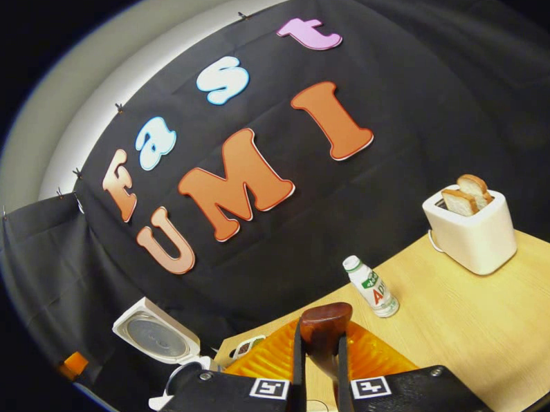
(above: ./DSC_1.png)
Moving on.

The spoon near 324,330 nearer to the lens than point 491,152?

Yes

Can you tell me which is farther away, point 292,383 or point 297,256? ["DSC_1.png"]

point 297,256

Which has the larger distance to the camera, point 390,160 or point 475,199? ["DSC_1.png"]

point 390,160

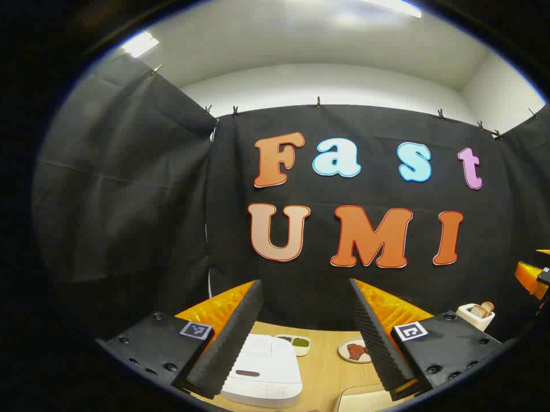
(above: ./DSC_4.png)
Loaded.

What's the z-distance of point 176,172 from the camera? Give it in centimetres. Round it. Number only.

84

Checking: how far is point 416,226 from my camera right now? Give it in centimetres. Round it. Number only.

61

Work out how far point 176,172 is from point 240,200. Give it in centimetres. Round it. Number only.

40

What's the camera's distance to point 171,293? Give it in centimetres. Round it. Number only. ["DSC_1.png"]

93

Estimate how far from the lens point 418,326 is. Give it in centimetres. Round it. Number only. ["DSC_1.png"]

31

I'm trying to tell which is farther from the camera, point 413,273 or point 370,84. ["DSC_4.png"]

point 370,84

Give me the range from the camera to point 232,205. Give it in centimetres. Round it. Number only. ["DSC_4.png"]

103

